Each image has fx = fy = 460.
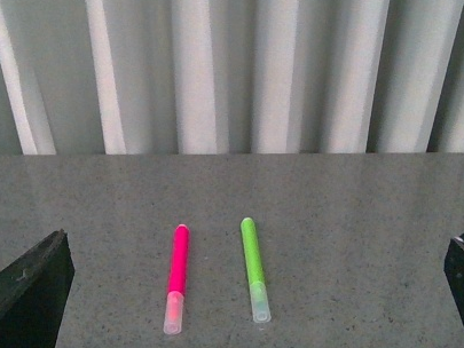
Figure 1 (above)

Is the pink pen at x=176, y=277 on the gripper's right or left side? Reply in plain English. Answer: In the photo, the pink pen at x=176, y=277 is found to the left of the gripper.
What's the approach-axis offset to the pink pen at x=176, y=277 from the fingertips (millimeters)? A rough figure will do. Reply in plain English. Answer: Moving straight along its axis, the tool tip reaches the level of the pink pen at x=176, y=277 after 240 mm.
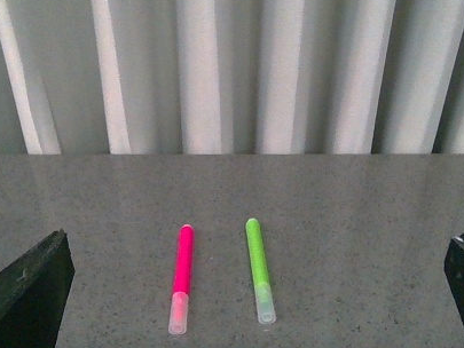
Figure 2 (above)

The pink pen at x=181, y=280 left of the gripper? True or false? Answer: True
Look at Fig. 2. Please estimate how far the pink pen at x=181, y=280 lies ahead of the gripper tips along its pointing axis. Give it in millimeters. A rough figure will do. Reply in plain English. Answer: Projected onto the approach axis, the distance from the fingertips to the pink pen at x=181, y=280 comes to 237 mm.
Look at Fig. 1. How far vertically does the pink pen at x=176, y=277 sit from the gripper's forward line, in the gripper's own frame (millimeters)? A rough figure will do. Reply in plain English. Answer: Viewed through the wrist-mounted camera, the pink pen at x=176, y=277 is displaced vertically from the gripper's boresight by 261 mm down.
